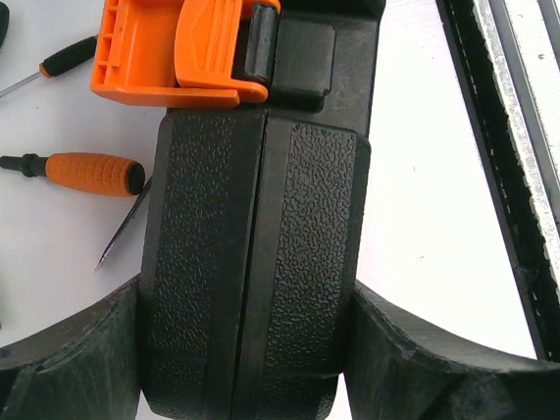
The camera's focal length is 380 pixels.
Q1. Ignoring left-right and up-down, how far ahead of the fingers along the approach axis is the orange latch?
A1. The orange latch is 3.9 cm ahead.

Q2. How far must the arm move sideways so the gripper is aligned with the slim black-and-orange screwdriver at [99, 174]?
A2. Should be 9.3 cm left.

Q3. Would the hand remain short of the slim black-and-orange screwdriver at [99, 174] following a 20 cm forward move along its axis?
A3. No

